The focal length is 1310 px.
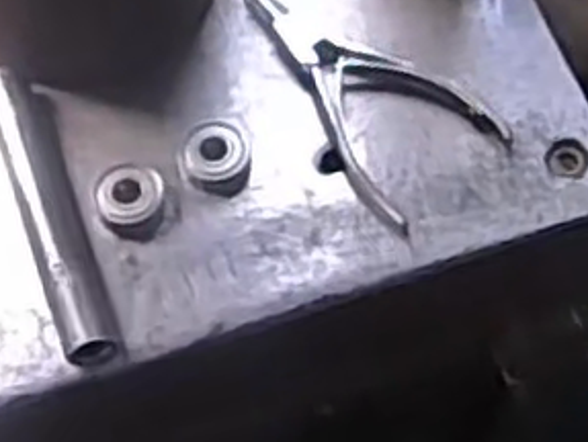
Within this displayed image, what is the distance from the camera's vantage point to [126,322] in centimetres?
54.2

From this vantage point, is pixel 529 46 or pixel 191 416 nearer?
pixel 529 46

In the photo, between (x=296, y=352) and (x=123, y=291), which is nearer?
(x=123, y=291)

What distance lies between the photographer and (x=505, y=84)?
603 mm

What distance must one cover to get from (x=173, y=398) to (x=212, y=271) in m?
0.364

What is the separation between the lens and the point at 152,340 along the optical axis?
0.541m

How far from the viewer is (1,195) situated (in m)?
0.577

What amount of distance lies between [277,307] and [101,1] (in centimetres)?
14.8

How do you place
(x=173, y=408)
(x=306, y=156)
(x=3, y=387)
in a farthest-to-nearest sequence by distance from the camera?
(x=173, y=408) → (x=306, y=156) → (x=3, y=387)

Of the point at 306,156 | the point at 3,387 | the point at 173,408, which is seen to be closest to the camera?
the point at 3,387

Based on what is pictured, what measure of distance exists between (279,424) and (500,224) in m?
0.385

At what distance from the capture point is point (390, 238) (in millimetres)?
568

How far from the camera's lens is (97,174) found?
1.904ft

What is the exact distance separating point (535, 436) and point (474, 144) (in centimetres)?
41.8

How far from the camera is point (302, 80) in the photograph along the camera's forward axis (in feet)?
1.963

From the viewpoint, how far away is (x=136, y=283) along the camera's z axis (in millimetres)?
553

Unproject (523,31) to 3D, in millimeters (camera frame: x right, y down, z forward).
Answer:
(108, -89, 618)

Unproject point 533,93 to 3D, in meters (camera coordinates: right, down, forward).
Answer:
(0.110, -0.059, 0.601)

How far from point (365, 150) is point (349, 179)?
0.018 meters

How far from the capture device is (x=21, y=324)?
55.1 centimetres

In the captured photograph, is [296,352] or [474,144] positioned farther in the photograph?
[296,352]

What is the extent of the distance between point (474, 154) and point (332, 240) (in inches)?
3.01

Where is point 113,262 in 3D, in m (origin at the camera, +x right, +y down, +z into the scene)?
(-0.076, 0.018, 0.557)
